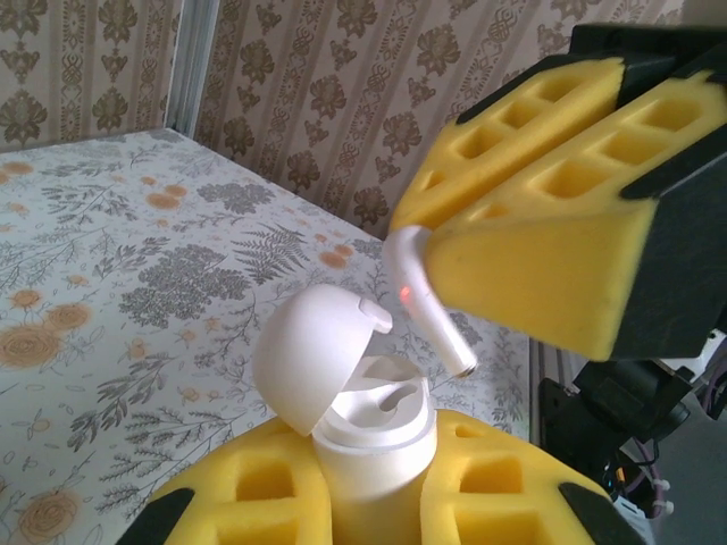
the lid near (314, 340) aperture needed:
0.023 meters
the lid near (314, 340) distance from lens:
0.068 meters
